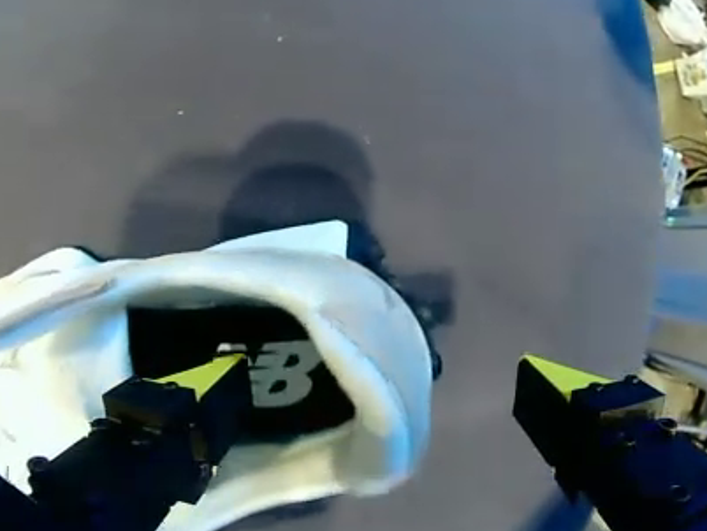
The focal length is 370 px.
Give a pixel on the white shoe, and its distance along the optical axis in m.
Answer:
(327, 275), 0.106 m

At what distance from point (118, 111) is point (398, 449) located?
206mm

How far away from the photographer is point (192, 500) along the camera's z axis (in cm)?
6.7

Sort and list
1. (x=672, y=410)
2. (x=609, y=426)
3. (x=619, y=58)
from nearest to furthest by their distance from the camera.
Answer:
(x=609, y=426), (x=619, y=58), (x=672, y=410)

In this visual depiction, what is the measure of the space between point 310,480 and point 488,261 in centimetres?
15.2

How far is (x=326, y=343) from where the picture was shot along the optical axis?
0.282 feet

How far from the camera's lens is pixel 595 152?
0.692ft

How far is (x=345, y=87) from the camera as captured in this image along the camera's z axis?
182 millimetres

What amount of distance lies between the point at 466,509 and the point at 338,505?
9.4 centimetres

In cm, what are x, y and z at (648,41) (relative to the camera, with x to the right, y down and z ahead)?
(27.2, -20.1, 21.5)

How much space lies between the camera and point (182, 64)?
0.547ft

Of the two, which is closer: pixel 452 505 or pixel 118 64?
pixel 118 64

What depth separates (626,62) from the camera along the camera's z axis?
0.21 metres

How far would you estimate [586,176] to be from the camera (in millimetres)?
211

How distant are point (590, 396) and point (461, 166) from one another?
155 millimetres

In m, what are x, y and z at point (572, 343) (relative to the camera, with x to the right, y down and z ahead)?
(0.147, 0.058, 0.219)

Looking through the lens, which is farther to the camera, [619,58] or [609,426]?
[619,58]

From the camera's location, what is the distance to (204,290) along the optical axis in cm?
10.8
